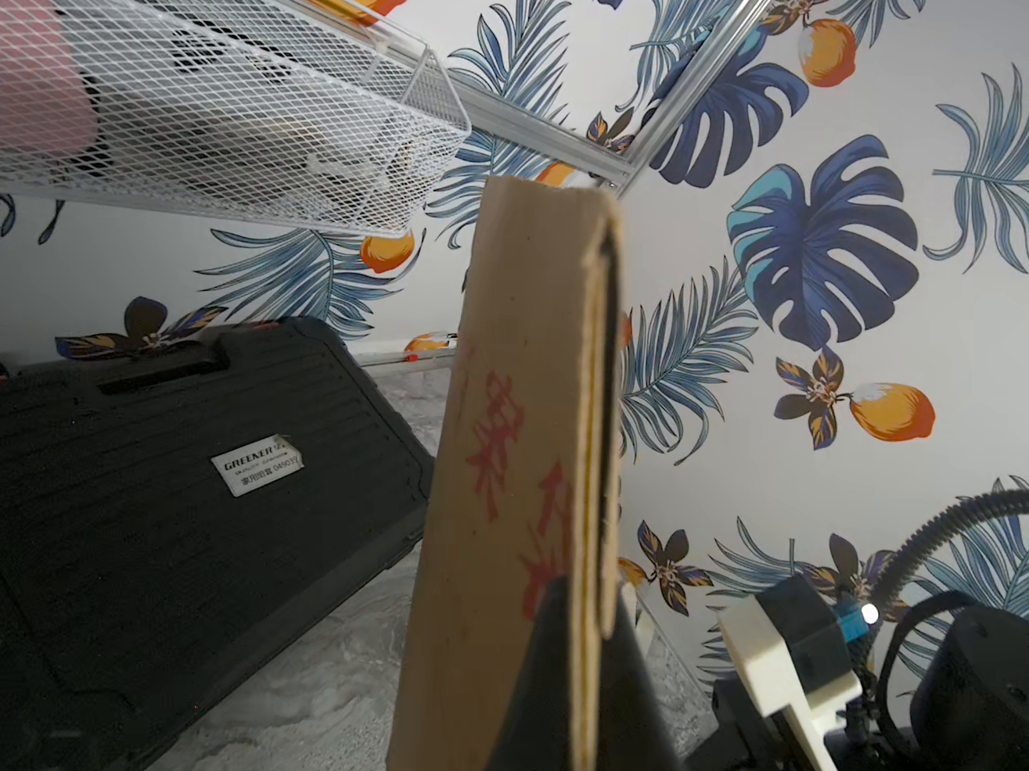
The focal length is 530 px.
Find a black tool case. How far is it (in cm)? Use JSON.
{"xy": [79, 586], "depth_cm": 33.4}
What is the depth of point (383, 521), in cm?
50.4
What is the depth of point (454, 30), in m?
0.491
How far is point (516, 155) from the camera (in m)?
0.683
